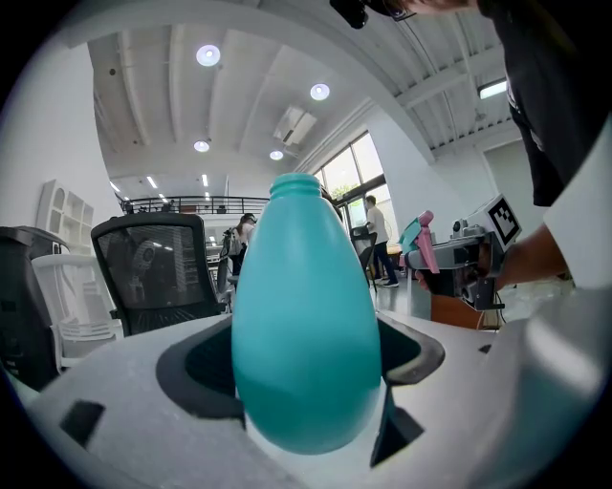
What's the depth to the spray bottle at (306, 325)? 0.06 metres
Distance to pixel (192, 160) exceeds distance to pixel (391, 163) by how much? 0.97 metres
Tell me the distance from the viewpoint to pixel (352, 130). 3.83 metres
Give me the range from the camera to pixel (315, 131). 4.61 metres
